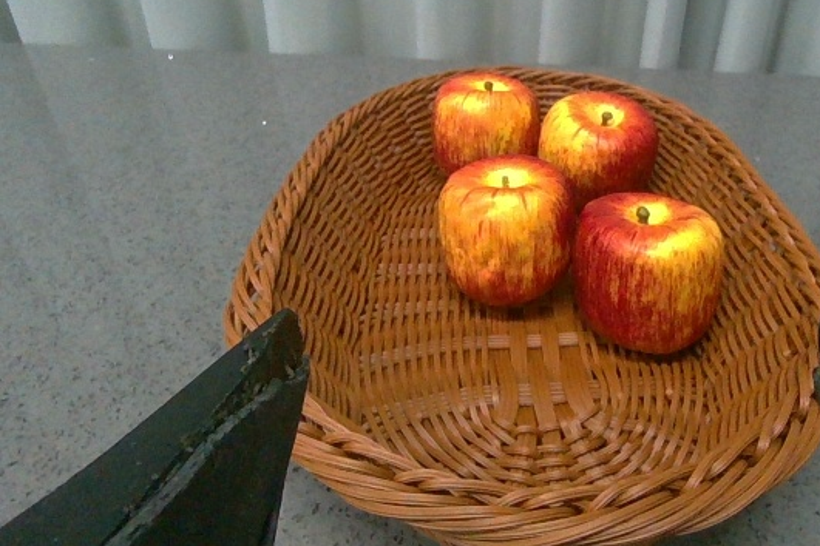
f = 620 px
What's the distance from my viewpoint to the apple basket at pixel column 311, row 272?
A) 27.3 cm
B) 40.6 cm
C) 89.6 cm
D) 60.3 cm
A)
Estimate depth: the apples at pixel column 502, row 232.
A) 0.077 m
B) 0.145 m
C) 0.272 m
C)
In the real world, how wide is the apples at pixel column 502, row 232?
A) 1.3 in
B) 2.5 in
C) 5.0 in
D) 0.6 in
B)
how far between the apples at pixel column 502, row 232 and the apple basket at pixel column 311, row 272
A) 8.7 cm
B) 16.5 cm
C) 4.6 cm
A)
